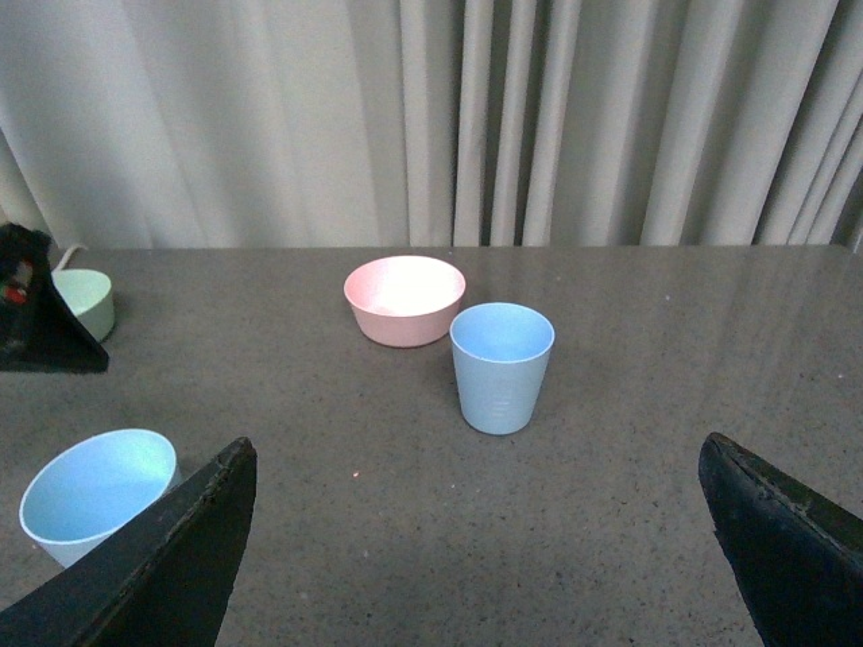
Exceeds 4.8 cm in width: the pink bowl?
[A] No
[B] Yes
B
